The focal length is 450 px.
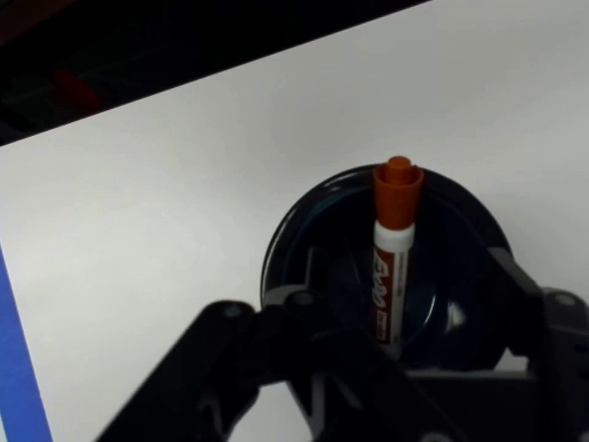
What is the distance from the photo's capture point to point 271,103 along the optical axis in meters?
0.28

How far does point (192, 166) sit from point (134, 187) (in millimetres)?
37

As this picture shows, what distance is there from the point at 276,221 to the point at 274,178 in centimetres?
2.7

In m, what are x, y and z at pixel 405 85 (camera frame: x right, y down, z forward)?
(0.070, -0.086, 0.281)

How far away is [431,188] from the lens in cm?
18.3

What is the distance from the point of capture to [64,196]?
28.0 centimetres

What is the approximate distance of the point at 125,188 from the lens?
0.916ft

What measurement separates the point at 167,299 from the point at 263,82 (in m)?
0.14

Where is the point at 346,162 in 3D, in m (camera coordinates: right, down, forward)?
(0.032, -0.036, 0.275)

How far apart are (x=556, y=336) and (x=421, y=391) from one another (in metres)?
0.04

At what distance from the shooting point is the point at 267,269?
188 mm

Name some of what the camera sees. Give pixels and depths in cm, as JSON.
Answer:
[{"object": "barrel", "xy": [388, 301], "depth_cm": 20.3}]

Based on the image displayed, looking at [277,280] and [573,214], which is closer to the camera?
[277,280]

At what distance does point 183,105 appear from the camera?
11.30 inches

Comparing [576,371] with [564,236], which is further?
[564,236]

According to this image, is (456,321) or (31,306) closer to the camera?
(456,321)

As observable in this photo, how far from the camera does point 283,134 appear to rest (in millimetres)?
280

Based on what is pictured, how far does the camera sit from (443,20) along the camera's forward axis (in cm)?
28.7
